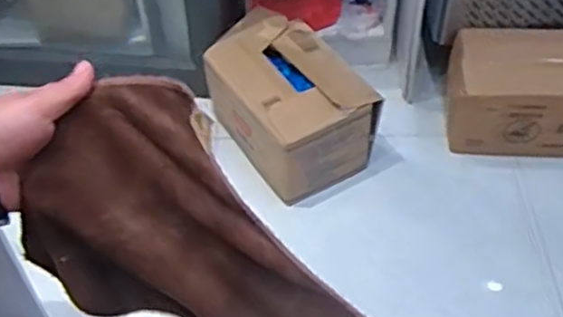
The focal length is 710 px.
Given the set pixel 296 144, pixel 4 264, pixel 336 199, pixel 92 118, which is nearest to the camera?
pixel 92 118

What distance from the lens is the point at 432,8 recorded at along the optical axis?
6.288 ft

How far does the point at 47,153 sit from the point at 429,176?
4.764ft

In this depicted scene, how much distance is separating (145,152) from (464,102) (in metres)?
1.38

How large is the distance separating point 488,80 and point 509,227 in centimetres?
36.8

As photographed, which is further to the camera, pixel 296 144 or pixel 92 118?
pixel 296 144

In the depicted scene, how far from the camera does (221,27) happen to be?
189.3 cm

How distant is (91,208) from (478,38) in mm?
1568

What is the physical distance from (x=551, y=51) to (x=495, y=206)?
41.3 cm

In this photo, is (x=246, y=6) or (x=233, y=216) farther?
(x=246, y=6)

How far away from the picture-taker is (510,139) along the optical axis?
5.881ft

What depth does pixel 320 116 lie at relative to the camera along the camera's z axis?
1674 mm

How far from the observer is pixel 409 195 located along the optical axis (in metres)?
1.79

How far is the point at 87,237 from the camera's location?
1.537 feet

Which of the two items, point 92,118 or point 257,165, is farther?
point 257,165

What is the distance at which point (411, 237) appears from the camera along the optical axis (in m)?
1.75

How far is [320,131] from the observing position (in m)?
1.64

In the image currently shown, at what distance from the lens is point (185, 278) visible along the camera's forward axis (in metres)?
0.48

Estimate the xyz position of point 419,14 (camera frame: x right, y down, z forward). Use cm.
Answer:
(38.1, -39.9, 195.5)

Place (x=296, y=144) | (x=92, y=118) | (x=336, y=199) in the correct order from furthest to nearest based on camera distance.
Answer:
(x=336, y=199), (x=296, y=144), (x=92, y=118)

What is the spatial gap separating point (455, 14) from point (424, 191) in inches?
18.80

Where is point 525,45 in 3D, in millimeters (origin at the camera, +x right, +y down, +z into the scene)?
(621, -287, 1806)

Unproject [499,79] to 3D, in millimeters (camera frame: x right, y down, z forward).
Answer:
(533, -194, 1737)
